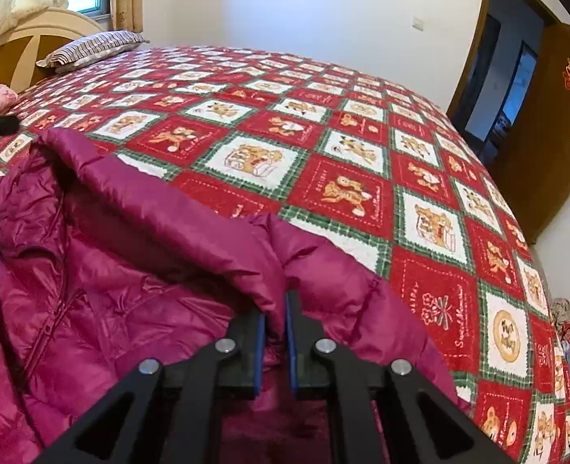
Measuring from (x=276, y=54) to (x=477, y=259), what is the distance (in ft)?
3.115

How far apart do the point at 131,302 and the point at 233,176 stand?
0.463 ft

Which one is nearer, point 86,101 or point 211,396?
point 211,396

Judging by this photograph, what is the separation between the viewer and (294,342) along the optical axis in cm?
8.0

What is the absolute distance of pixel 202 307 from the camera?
0.373 ft

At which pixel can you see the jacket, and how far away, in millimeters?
(90, 267), 117 millimeters

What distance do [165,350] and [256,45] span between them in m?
2.070

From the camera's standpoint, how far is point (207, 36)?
148.4 cm

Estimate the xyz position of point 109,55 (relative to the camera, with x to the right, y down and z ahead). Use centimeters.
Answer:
(-92.4, -96.5, 81.4)

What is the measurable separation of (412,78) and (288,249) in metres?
2.000

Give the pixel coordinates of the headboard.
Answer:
(37, 37)

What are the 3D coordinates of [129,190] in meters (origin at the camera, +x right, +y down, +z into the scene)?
(-0.080, -0.022, 0.109)

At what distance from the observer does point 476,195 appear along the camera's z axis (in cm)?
28.6

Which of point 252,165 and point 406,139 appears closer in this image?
point 252,165

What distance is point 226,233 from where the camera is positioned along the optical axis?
11.2 cm

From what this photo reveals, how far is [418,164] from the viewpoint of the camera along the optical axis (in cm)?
30.3

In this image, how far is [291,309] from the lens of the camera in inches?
3.88

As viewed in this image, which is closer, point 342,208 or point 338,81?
point 342,208

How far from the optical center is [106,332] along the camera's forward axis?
0.095m
